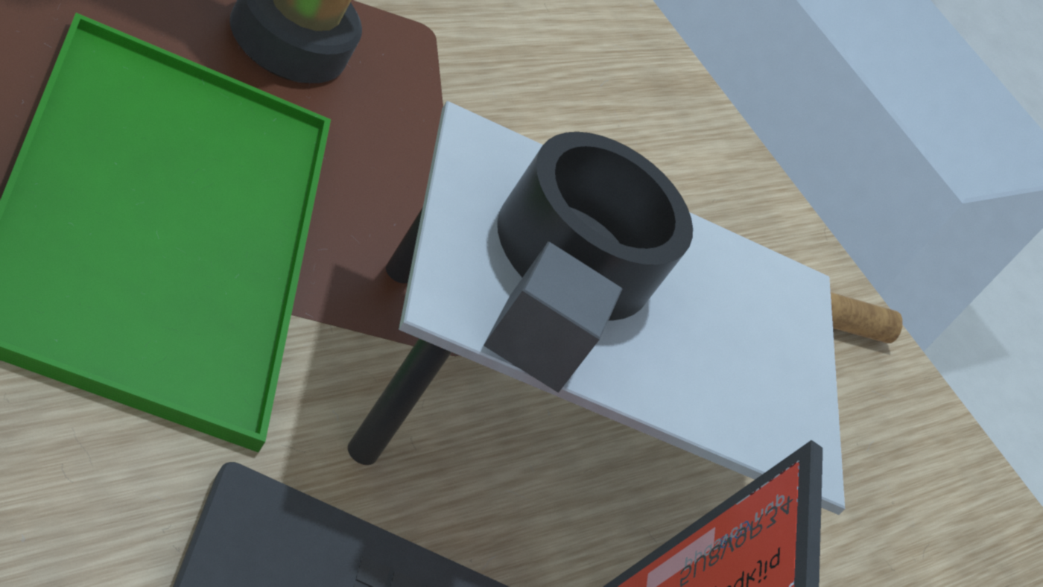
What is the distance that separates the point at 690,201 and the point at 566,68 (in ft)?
0.47

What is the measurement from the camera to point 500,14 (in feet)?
4.49

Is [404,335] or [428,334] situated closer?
[428,334]

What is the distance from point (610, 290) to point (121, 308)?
27.5 centimetres

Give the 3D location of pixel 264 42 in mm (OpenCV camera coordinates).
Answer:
(-169, -165, 1173)

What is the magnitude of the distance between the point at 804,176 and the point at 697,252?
1258mm

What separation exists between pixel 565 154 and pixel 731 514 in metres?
0.23

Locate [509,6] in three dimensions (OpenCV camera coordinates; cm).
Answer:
(-0.9, -22.3, 138.2)

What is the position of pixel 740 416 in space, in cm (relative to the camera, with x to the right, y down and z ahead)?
(12.1, 6.8, 98.3)

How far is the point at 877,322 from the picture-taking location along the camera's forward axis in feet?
4.24

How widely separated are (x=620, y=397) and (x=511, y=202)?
0.415ft

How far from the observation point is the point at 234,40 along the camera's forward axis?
1194 millimetres

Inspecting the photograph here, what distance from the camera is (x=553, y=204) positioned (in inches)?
37.38

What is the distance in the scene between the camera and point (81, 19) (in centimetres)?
112.1

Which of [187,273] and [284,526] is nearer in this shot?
[284,526]

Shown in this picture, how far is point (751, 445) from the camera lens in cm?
97.2

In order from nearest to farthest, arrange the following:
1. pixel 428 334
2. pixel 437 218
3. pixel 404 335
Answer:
pixel 428 334, pixel 437 218, pixel 404 335

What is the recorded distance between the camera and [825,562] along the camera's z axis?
3.698 ft

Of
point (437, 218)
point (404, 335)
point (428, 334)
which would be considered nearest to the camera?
point (428, 334)

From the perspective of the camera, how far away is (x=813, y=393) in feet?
3.37

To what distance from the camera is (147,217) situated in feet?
3.42

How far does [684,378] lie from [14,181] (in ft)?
1.28
